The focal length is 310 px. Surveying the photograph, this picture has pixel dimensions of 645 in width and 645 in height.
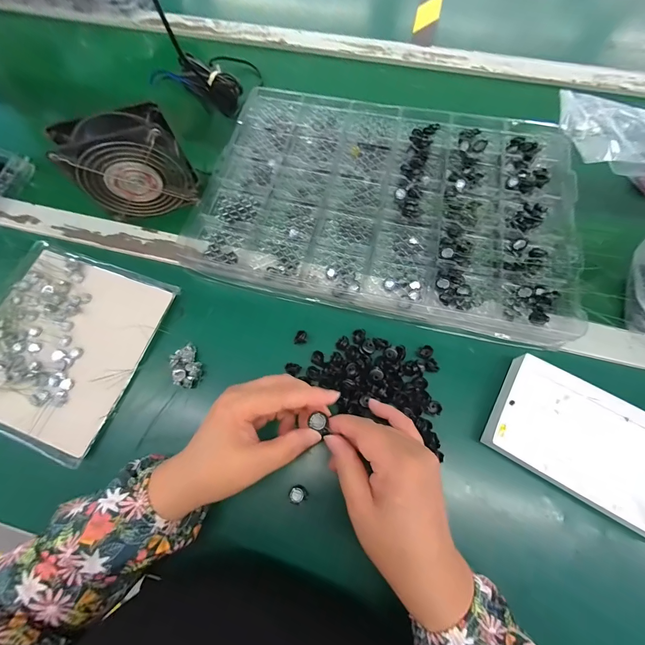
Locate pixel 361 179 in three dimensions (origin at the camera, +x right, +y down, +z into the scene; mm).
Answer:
(53, -192, 424)

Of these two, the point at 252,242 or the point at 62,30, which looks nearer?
the point at 252,242

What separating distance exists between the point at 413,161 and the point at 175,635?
552 millimetres

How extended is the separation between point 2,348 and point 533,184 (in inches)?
25.80

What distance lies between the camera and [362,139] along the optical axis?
0.448 m

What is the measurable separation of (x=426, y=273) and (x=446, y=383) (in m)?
0.125

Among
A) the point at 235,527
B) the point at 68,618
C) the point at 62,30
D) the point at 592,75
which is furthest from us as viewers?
the point at 62,30

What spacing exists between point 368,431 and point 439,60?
2.017 feet

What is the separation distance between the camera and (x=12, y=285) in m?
0.375

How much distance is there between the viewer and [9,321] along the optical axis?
36.4 cm

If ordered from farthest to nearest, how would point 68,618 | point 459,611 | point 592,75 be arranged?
point 592,75, point 68,618, point 459,611

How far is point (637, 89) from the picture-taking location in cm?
48.6

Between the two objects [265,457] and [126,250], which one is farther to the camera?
[126,250]

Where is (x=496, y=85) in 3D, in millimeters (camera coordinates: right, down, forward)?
(298, -405, 539)

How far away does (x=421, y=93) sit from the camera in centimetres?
57.4

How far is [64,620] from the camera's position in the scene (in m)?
0.223

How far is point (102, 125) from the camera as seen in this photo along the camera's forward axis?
0.338 m

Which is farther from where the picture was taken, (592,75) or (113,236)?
(592,75)

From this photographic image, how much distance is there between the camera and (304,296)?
36.8 centimetres

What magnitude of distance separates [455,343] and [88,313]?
0.422m

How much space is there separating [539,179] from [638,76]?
313mm

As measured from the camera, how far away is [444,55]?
0.529m

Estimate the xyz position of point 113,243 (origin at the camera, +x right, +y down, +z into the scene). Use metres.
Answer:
(-0.270, -0.103, 0.406)
